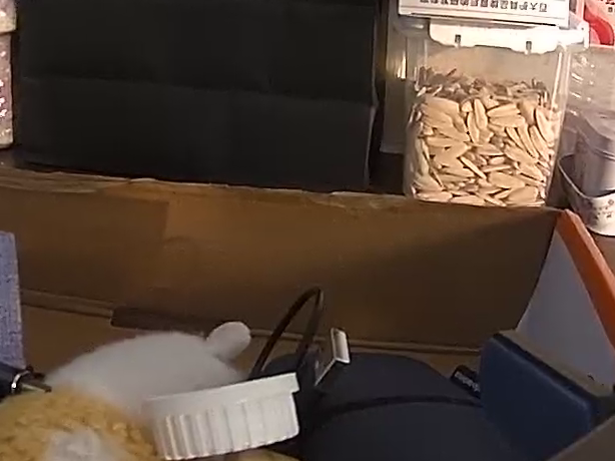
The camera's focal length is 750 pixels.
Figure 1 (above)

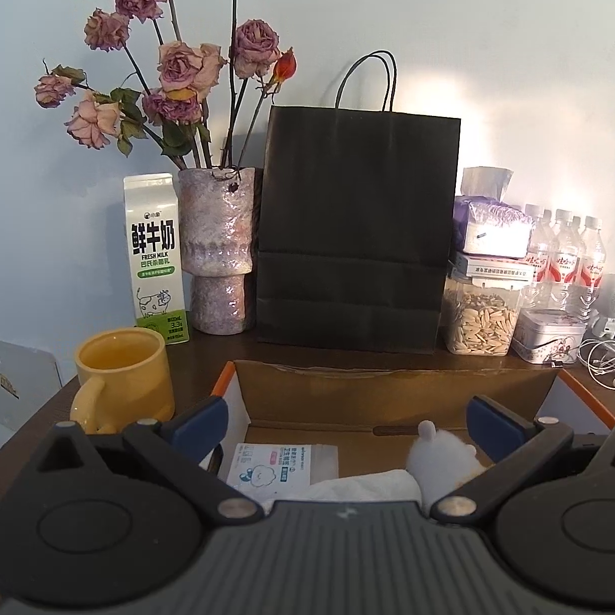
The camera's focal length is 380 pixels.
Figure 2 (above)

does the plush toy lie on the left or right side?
Right.

